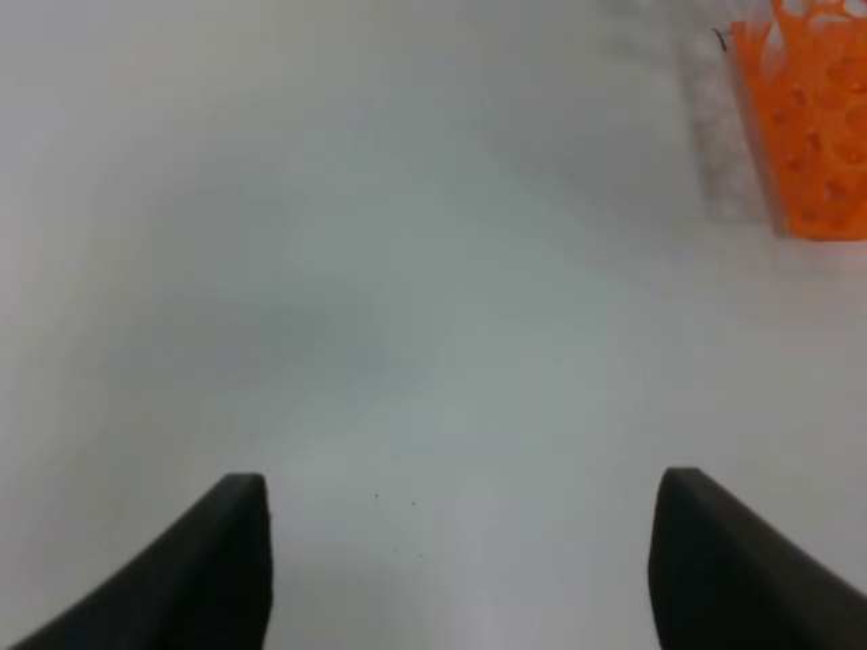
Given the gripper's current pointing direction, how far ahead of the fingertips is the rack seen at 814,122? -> ~13.0 inches
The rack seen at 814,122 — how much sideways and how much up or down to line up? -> Right 7.5 inches; up 0.3 inches
